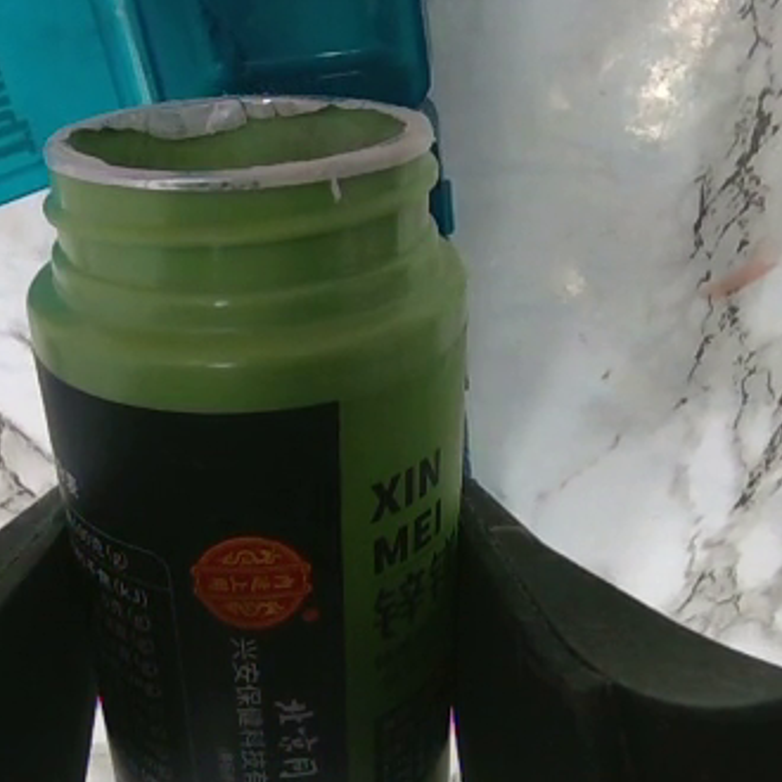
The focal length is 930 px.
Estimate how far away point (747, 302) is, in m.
0.161
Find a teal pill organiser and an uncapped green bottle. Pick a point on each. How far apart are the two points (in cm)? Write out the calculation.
Teal pill organiser: at (264, 1), depth ~ 12.3 cm
Uncapped green bottle: at (254, 451), depth ~ 8.9 cm
Gap across the image ~ 5.7 cm
Depth gap = 12.3 - 8.9 = 3.4 cm
Distance = sqrt(gap across the image**2 + depth gap**2) = sqrt(5.7**2 + 3.4**2) = 6.6 cm
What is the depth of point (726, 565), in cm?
19.8
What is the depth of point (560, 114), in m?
0.146
